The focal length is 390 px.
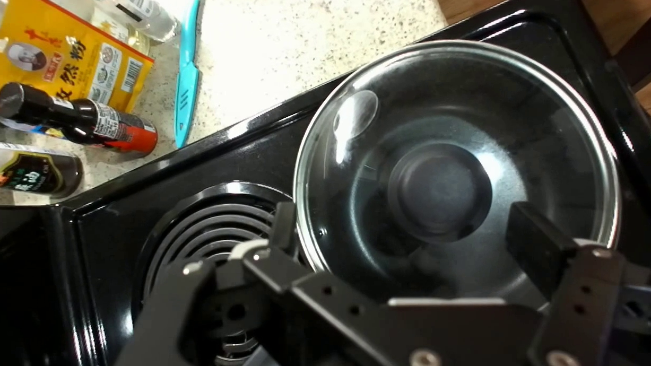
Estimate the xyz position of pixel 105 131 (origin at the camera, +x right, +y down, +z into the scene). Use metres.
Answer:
(-0.233, -0.054, 0.417)

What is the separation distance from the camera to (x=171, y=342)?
8.2 centimetres

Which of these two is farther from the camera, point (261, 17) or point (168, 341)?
point (261, 17)

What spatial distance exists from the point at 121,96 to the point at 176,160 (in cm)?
14.0

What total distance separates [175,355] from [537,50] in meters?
0.358

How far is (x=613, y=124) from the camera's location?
305mm

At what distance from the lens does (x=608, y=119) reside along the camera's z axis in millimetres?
307

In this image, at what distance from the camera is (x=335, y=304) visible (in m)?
0.087

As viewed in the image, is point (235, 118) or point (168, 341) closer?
point (168, 341)

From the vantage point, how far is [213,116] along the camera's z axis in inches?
18.62

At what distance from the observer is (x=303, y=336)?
3.84 inches

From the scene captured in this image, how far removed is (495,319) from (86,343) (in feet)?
1.512

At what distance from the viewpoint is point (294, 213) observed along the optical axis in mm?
149

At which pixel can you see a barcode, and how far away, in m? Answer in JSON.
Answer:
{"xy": [132, 77], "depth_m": 0.488}

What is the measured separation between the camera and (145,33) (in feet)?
1.578

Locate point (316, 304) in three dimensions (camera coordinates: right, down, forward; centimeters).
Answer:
(-0.2, 2.7, 8.8)

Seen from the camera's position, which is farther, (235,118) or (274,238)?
(235,118)

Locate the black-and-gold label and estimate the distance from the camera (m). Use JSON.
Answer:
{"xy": [35, 173], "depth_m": 0.468}
